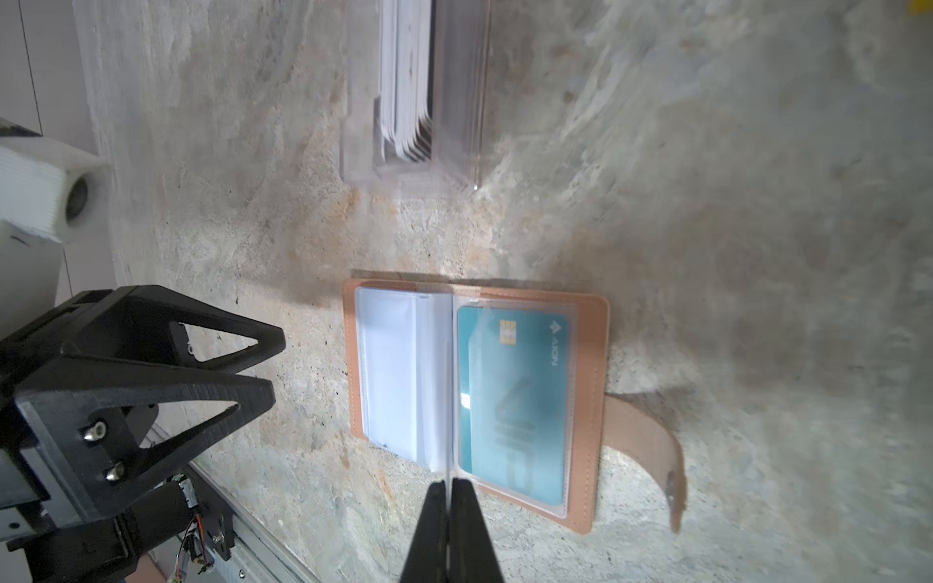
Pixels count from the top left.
approx. length of the teal credit card @ [513, 347] ... 8.8 cm
object width the teal credit card @ [513, 347] ... 5.4 cm
sensor-to-teal credit card @ [513, 347] distance ... 15.6 cm
